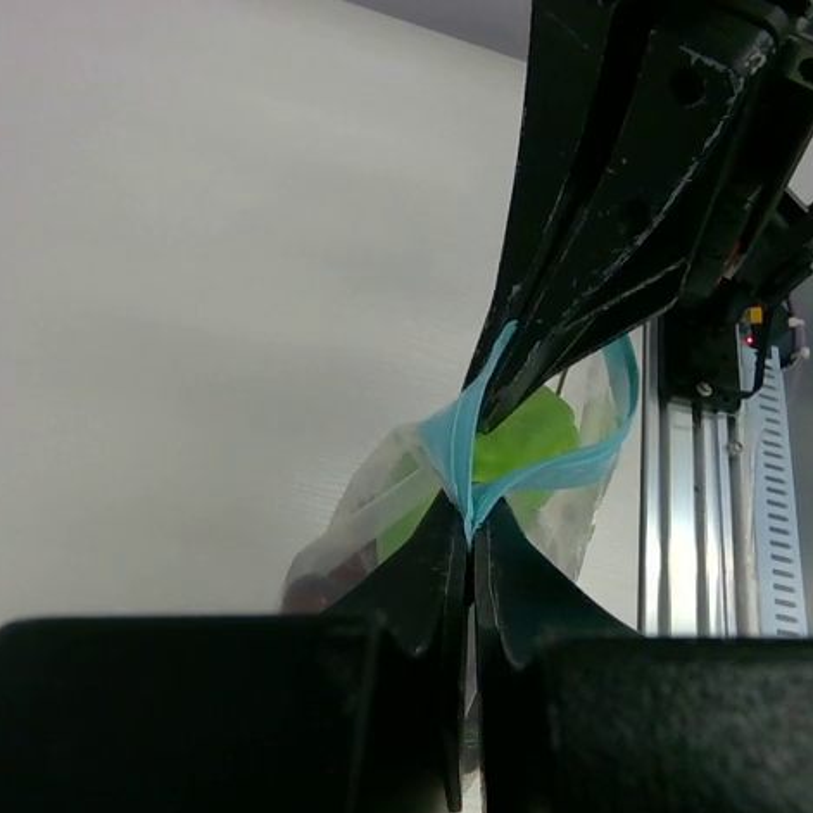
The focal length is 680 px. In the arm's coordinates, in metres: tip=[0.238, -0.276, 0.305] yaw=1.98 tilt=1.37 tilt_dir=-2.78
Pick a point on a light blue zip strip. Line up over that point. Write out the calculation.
Light blue zip strip: at (475, 496)
Where the gripper would land: (367, 674)
Gap right in the picture ≈ -0.002 m
Gap up in the picture ≈ -0.005 m (measured parallel to the ground, though from here the point appears above the landing spot)
Picture right, in the arm's axes = (cos(yaw), sin(yaw)) = (cos(1.98), sin(1.98)) = (-0.398, 0.917)
Picture up, in the arm's axes = (-sin(yaw), cos(yaw)) = (-0.917, -0.398)
Move = gap right × picture right + gap up × picture up = -0.002 × (-0.398, 0.917) + (-0.005) × (-0.917, -0.398) = (0.005, 0.000) m
Target = tip + move = (0.238, -0.276) + (0.005, 0.000) = (0.243, -0.276) m
Distance to move = √(0.005² + 0.000²) = 0.005 m
Lined up to begin with (within 0.02 m)? 0.005 < 0.02, so yes
